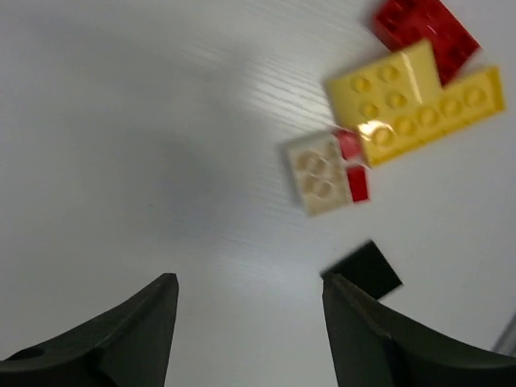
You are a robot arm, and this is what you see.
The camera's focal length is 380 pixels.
Query: To open up space between the gripper and the pale yellow lego at pixel <387, 89>, which way should the gripper move sideways?
Result: Left
Query: Does the red lego at pixel <357, 173> need to be pushed right or left to be horizontally centred in the photo?
Result: Left
Query: With a reach of 10 inches from the fingertips, would the gripper be unable to touch the black square without moving the arm?
Result: No
